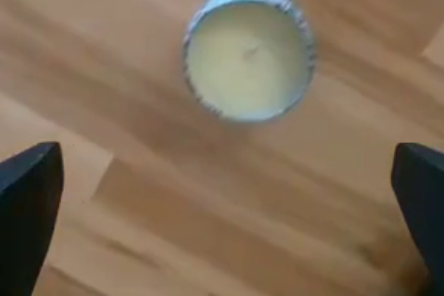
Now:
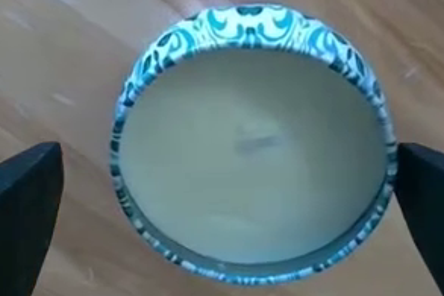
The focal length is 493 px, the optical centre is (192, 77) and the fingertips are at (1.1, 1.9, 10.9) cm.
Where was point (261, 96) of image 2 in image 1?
[248, 25]
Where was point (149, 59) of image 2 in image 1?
[195, 13]
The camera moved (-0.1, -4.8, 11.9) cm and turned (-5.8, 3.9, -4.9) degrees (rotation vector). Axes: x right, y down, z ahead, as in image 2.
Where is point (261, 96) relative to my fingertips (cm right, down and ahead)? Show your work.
Match in image 1: (248, 25)
Lens distortion: small
With the camera's turn undone = (248, 25) rotated by (5.8, -3.9, 4.9) degrees = (221, -22)
Parallax in y = -22 - 96 = -118 px
Pixels from centre = -22 - 77 = -99 px
Depth = (focal length * move down - pixels from centre * move ahead) / parallax = (493 * (-4.8) - (-99) * 11.9) / (-118) = (-2366.4 - (-1178.1)) / (-118) = -1188.3 / (-118) = 10.1 cm
Right of the camera = (x - centre x) * depth / focal length = (261 - 192) * 10.1 / 493 = 1.4 cm
Down from the camera = (y - centre y) * depth / focal length = (96 - 77) * 10.1 / 493 = 0.4 cm
Offset = (right, down, depth) - fingertips = (1.4, 0.4, 10.1) - (1.1, 1.9, 10.9) = (0.3, -1.5, -0.8) cm
Is that point where the fingertips would close? maybe
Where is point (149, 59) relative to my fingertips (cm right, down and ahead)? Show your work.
Match in image 1: (195, 13)
Lens distortion: small
With the camera's turn undone = (195, 13) rotated by (5.8, -3.9, 4.9) degrees = (169, -40)
Parallax in y = -40 - 59 = -99 px
Pixels from centre = -40 - 77 = -117 px
Depth = (focal length * move down - pixels from centre * move ahead) / parallax = (493 * (-4.8) - (-117) * 11.9) / (-99) = (-2366.4 - (-1392.3)) / (-99) = -974.1 / (-99) = 9.8 cm
Right of the camera = (x - centre x) * depth / focal length = (149 - 192) * 9.8 / 493 = -0.9 cm
Down from the camera = (y - centre y) * depth / focal length = (59 - 77) * 9.8 / 493 = -0.4 cm
Offset = (right, down, depth) - fingertips = (-0.9, -0.4, 9.8) - (1.1, 1.9, 10.9) = (-2.0, -2.3, -1.1) cm
Is that point where the fingertips would close? no
